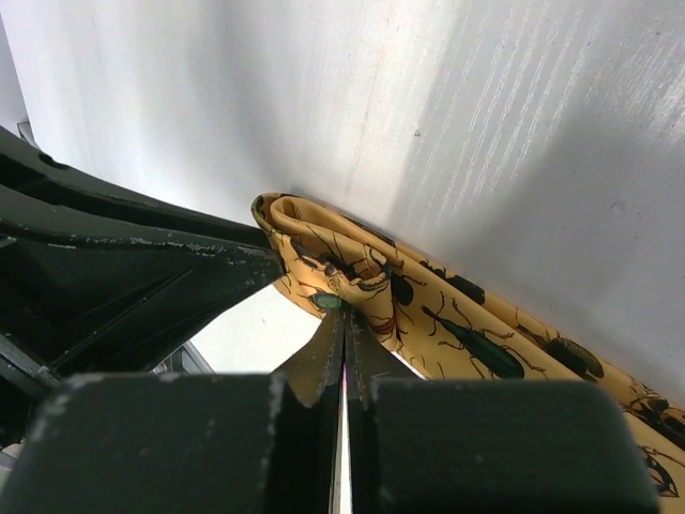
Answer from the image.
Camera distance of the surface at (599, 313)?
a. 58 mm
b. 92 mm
b.
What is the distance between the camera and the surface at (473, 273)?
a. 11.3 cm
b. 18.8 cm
a.
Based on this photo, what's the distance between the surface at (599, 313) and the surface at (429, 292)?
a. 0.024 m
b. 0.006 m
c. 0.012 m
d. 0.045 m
d.
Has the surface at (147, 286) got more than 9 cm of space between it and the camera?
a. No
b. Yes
b.
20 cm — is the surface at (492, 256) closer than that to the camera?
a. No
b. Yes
b.
